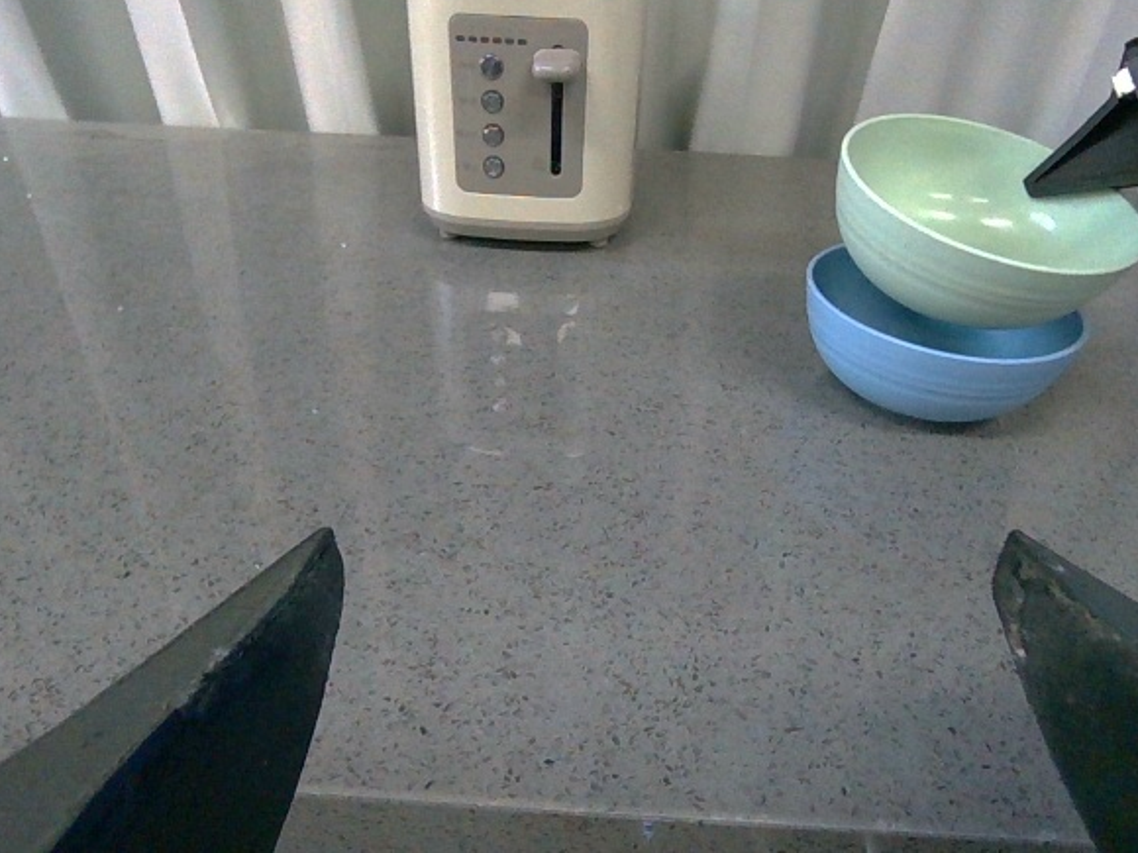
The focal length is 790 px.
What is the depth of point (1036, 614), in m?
0.092
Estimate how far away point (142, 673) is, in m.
0.072
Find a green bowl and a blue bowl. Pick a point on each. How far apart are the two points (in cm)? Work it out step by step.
Green bowl: pixel (1005, 275), depth ≈ 32.3 cm
Blue bowl: pixel (934, 371), depth ≈ 34.1 cm
Offset across the image ≈ 4.5 cm
Depth offset = 34.1 - 32.3 = 1.8 cm
Distance = √(offset across the image² + depth offset²) = √(4.5² + 1.8²) = 4.8 cm
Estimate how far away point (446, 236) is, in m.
0.576
